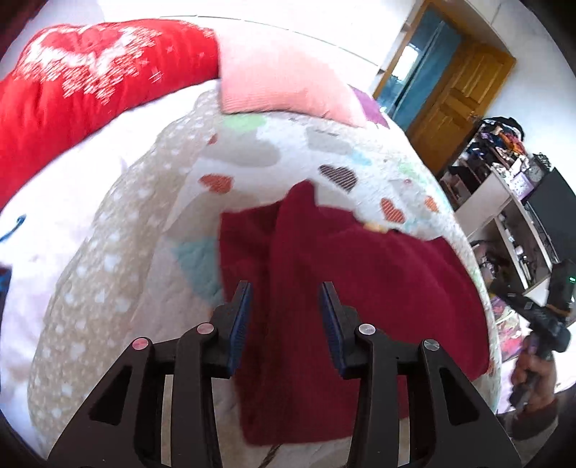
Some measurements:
**Which is the closer of the two, the point at column 123, row 167 or the point at column 423, row 216? Use a full sentence.**
Of the point at column 123, row 167 and the point at column 423, row 216, the camera is closer to the point at column 123, row 167.

**What is the depth value of the point at column 115, row 337? Use a full sentence.**
Seen from the camera, the point at column 115, row 337 lies at a depth of 129 millimetres.

**Compute the depth difference, the point at column 319, row 46 minus the point at column 206, row 243. Use a full sentence.**
The depth gap between the point at column 206, row 243 and the farther point at column 319, row 46 is 1141 millimetres.

**Depth reading at the point at column 224, row 346? Use a full sentence.**
The point at column 224, row 346 appears at a camera distance of 71 millimetres.

